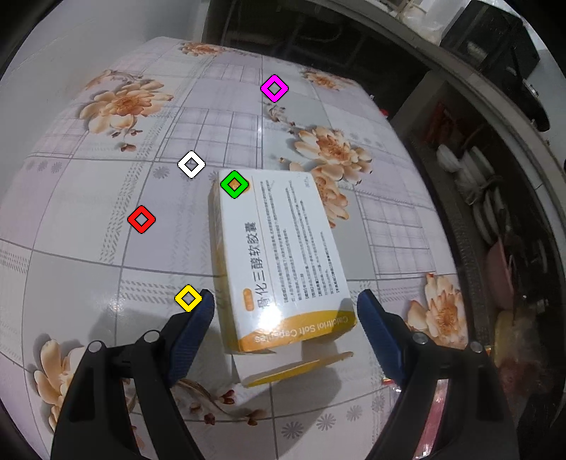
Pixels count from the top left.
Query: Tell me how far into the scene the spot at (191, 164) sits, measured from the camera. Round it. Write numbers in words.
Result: Seven inches
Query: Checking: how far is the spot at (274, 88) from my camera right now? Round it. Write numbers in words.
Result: Eleven inches
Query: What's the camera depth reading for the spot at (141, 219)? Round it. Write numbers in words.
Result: Five inches
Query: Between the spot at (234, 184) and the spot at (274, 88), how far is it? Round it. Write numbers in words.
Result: Ten inches
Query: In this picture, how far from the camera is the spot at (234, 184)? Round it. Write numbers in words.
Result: Five inches
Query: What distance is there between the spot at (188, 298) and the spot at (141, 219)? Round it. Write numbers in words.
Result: Three inches
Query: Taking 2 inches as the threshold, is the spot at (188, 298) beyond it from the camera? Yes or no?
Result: Yes
